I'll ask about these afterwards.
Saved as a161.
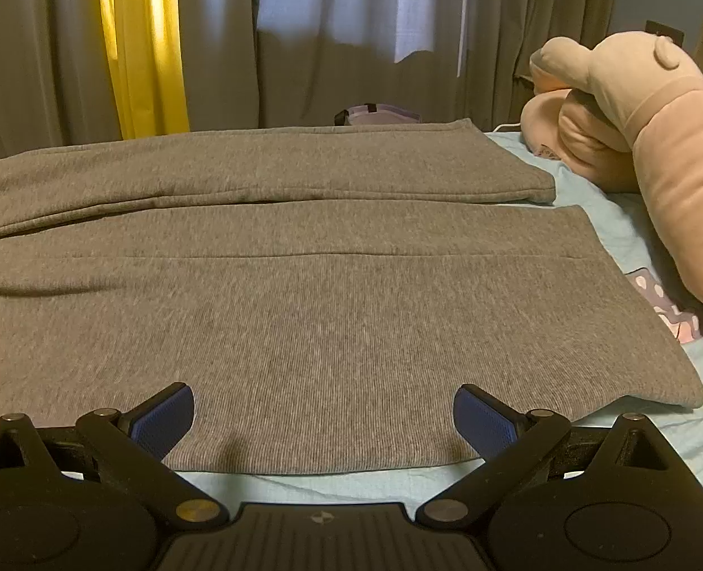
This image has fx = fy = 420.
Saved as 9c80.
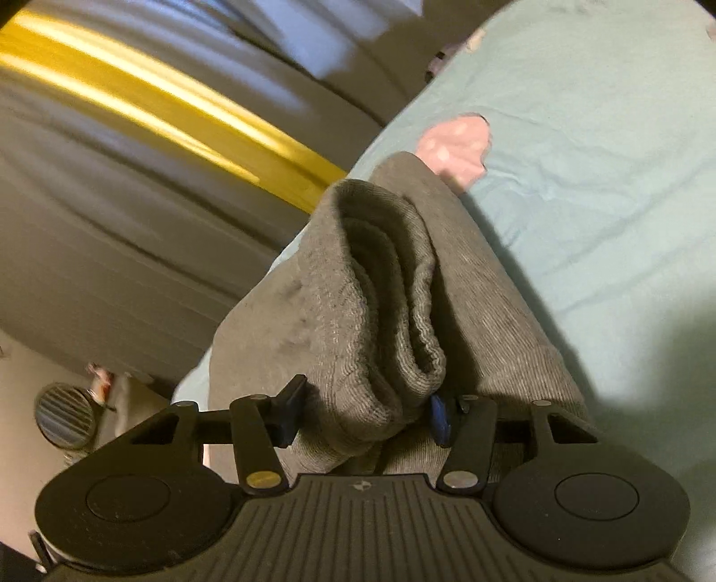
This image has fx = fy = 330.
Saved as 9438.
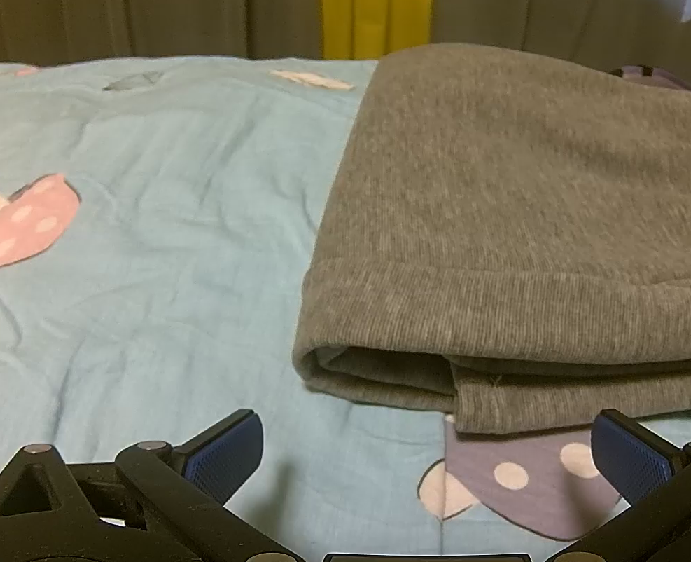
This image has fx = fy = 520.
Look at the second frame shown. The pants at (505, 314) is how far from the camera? roughly 116 mm
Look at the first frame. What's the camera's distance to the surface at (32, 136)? roughly 836 mm
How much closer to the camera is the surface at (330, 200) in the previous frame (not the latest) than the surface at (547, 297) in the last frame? 25 mm
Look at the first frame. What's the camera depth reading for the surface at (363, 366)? roughly 217 mm
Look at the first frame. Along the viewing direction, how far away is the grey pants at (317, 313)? roughly 245 mm
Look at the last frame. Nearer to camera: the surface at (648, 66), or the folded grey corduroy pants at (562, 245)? the folded grey corduroy pants at (562, 245)
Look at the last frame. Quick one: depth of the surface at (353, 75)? roughly 421 mm
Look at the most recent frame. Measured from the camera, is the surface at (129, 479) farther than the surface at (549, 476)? no
